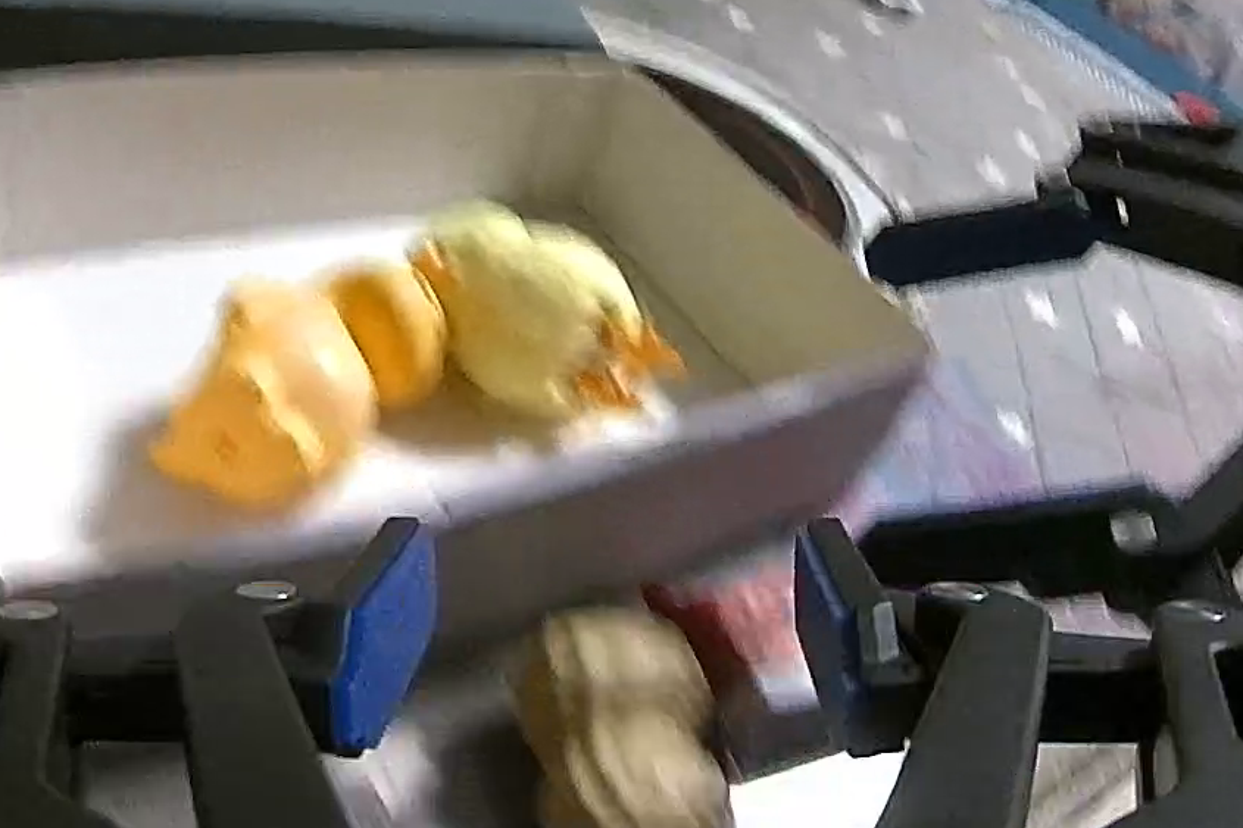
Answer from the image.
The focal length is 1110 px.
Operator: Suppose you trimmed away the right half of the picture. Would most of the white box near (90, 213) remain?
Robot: Yes
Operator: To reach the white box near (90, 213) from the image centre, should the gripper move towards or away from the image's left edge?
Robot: Towards
